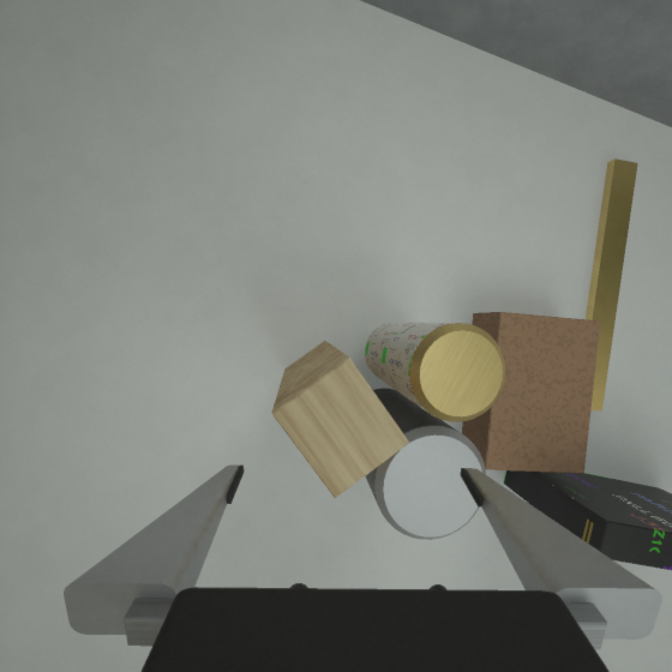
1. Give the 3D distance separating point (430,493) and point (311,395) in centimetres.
10 cm
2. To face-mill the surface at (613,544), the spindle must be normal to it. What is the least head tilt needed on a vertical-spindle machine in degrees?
0°
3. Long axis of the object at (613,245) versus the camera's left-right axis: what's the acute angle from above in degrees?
83°
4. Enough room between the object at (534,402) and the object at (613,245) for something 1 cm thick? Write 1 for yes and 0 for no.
1
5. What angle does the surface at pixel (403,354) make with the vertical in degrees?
0°
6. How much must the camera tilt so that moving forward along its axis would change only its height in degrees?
6°
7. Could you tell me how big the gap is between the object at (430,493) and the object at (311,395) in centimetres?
1 cm
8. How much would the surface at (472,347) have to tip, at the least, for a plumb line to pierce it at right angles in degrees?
0°
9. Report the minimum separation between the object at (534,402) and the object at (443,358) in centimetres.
5 cm
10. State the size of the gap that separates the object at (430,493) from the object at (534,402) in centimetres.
4 cm
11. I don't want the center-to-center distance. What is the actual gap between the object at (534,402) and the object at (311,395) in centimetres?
10 cm
